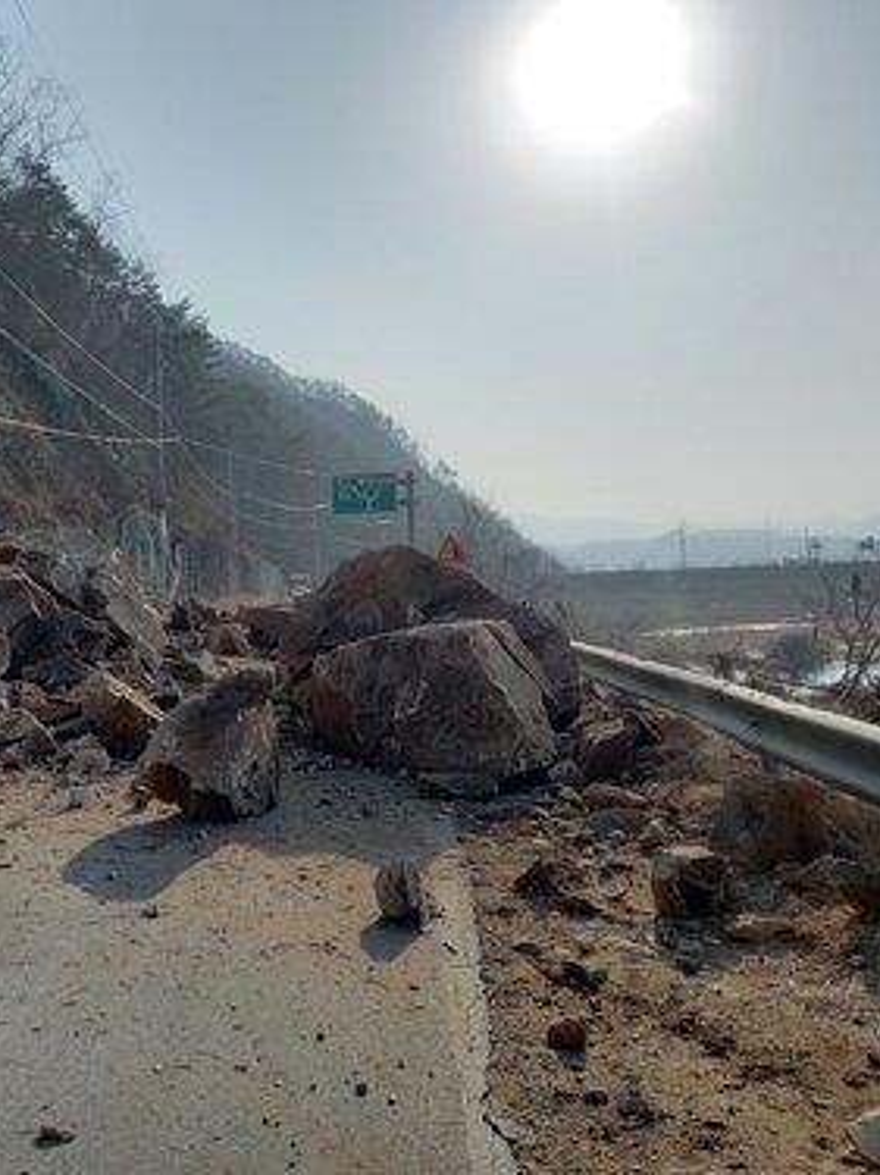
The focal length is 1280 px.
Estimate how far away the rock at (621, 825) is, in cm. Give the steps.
Edges: (585, 823), (650, 820)
Physical size ≈ 35.5 cm
Size in pixels = √((650 − 585)² + (823 − 820)²) = 65 px
Depth = focal length × physical size / size in pixels = 1280 × 35.5 / 65 = 699.1 cm
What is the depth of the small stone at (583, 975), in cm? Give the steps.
Edges: (560, 971), (607, 980)
Physical size ≈ 17.0 cm
Size in pixels = √((607 − 560)² + (980 − 971)²) = 48 px
Depth = focal length × physical size / size in pixels = 1280 × 17.0 / 48 = 453.3 cm
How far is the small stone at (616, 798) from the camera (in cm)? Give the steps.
Edges: (582, 798), (647, 799)
Physical size ≈ 38.4 cm
Size in pixels = √((647 − 582)² + (799 − 798)²) = 65 px
Depth = focal length × physical size / size in pixels = 1280 × 38.4 / 65 = 756.2 cm
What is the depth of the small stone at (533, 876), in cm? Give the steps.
Edges: (515, 877), (560, 877)
Physical size ≈ 20.0 cm
Size in pixels = 560 − 515 = 45 px
Depth = focal length × physical size / size in pixels = 1280 × 20.0 / 45 = 568.9 cm
